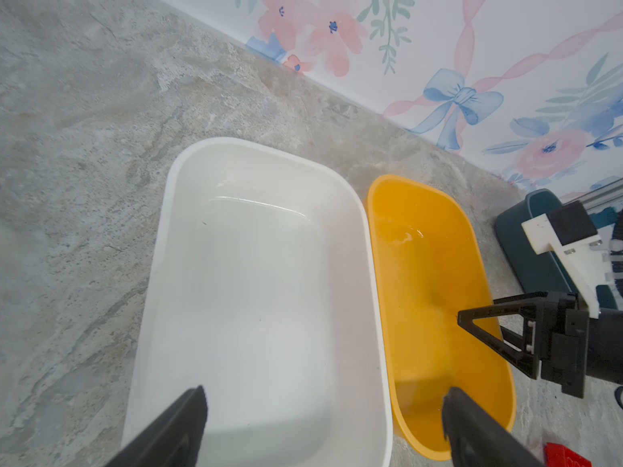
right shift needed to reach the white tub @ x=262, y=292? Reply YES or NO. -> NO
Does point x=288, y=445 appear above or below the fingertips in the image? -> In the image, point x=288, y=445 is below the fingertips.
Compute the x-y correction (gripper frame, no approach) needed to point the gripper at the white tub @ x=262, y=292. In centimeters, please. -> The in-plane displacement from the gripper axis to the white tub @ x=262, y=292 amounts to 5.4 centimeters to the left and 5.7 centimeters down.
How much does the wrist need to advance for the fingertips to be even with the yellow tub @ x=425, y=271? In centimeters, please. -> 24.4 centimeters in the pointing direction.
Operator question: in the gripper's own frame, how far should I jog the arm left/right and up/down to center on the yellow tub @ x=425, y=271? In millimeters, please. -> The in-plane displacement from the gripper axis to the yellow tub @ x=425, y=271 amounts to 138 millimeters to the right and 101 millimeters down.
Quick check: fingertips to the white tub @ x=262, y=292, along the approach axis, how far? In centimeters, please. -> The white tub @ x=262, y=292 is 14.2 centimeters ahead.
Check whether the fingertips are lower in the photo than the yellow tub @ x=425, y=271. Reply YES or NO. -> YES.
